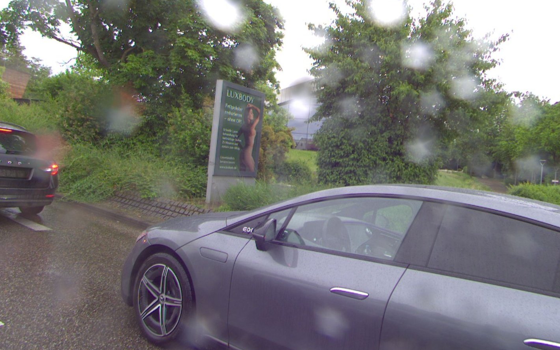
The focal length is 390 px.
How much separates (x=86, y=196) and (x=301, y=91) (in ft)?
173

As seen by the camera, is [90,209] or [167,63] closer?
[90,209]

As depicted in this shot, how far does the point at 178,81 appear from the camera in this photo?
36.9 ft

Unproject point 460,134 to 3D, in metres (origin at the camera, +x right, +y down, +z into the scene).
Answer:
(3.53, -0.76, 7.29)

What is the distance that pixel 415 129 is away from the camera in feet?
23.7

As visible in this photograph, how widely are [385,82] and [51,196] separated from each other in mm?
5988

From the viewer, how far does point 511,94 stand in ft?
22.2

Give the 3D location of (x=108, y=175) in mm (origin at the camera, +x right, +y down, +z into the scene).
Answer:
(-3968, -8, 9519)

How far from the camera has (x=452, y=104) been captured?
701cm

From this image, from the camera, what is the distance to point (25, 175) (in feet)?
20.6

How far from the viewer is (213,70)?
1130 cm

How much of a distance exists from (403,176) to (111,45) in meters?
10.2

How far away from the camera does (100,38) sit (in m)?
12.5

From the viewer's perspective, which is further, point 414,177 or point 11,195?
point 414,177

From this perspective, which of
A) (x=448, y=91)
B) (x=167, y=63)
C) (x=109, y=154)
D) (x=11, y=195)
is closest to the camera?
(x=11, y=195)

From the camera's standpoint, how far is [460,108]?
6.99 metres

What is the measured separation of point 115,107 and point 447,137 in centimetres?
900

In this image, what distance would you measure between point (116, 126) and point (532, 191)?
87.7 ft

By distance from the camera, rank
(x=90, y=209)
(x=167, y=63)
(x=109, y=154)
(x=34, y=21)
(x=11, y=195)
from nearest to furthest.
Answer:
1. (x=11, y=195)
2. (x=90, y=209)
3. (x=109, y=154)
4. (x=167, y=63)
5. (x=34, y=21)

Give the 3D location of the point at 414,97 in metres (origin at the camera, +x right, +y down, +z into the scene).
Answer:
(2.26, -1.25, 6.34)

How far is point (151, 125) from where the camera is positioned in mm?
11468

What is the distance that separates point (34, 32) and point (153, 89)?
21.3 ft
